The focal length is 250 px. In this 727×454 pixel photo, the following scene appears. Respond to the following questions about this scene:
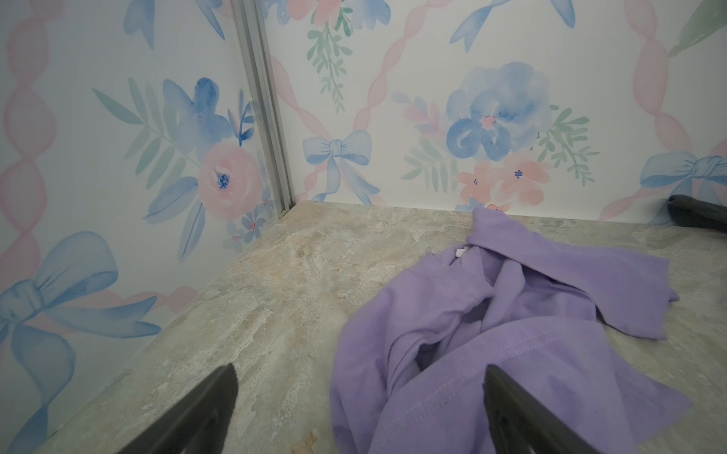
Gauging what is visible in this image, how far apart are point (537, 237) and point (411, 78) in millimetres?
296

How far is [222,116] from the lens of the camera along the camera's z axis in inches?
15.90

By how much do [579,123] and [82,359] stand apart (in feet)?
2.25

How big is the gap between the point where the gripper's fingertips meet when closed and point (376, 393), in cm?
11.1

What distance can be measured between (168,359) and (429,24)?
515 millimetres

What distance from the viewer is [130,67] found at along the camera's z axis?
0.28 meters

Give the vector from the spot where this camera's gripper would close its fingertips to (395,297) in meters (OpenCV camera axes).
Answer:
(0.036, 0.006, 0.142)

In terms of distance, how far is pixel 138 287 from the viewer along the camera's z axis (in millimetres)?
303

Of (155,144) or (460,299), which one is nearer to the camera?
(460,299)

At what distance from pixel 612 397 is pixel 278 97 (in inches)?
22.34

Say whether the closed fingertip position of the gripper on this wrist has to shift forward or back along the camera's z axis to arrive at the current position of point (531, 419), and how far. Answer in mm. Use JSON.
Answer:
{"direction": "back", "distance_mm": 26}

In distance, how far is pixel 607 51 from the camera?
1.130 ft

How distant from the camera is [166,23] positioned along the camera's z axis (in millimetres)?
310

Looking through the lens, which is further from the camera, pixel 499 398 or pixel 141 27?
pixel 141 27

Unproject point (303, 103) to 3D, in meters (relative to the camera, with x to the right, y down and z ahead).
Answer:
(-0.103, -0.227, 0.479)

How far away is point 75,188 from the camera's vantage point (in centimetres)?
24.0

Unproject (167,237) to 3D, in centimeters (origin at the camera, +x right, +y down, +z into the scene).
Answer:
(-24.9, 0.5, 33.1)

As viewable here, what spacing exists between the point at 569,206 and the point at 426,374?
1.443 ft

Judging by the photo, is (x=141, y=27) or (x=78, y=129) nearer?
(x=78, y=129)

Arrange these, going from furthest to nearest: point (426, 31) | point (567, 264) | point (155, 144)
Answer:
point (426, 31), point (155, 144), point (567, 264)

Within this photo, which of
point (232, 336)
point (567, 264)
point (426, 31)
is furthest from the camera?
point (426, 31)

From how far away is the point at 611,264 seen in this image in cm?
28.7

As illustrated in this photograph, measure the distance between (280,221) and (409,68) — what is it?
0.33 metres

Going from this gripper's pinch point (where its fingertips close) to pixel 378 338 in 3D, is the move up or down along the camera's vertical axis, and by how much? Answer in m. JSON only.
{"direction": "down", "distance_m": 0.035}

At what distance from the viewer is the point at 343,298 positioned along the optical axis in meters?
0.30

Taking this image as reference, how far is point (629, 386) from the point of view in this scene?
19.8 centimetres

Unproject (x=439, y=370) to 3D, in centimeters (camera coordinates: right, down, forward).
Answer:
(5.3, 8.4, 16.6)
